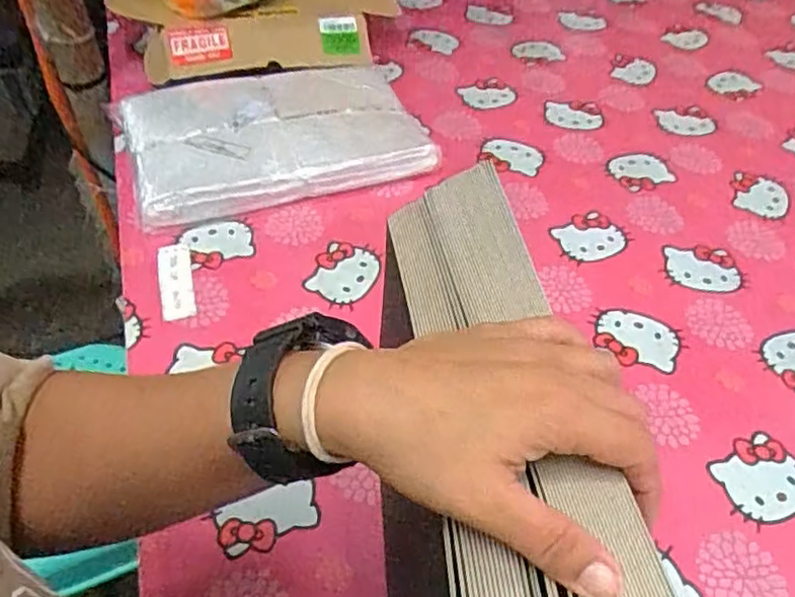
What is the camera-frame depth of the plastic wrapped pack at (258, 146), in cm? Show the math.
Edges: (134, 188), (428, 130)
True size across the view: about 35.9 cm
Size in the image = sqrt((428 - 134)^2 + (188 - 130)^2) = 300 px
Focal length: about 660 px
Distance from the camera = focal length * true size / size in the image = 660 * 35.9 / 300 = 79.0 cm
